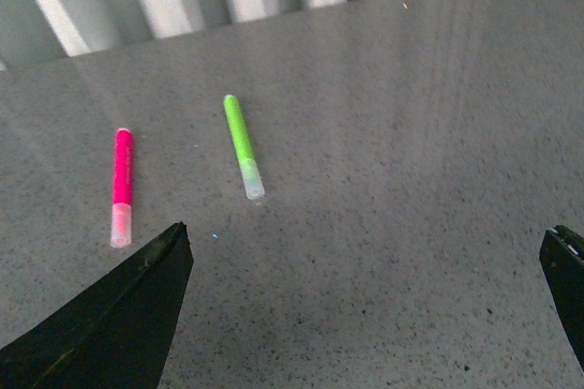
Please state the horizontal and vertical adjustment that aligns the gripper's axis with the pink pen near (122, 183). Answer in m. 0.192 m to the left; 0.157 m down
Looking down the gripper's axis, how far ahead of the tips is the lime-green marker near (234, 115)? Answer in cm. 31.8 cm
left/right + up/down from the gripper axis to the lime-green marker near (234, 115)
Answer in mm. 102 mm to the left; 127 mm down
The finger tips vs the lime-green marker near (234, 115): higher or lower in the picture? lower
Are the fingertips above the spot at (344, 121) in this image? no
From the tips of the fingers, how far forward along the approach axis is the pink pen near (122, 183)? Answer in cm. 23.8 cm
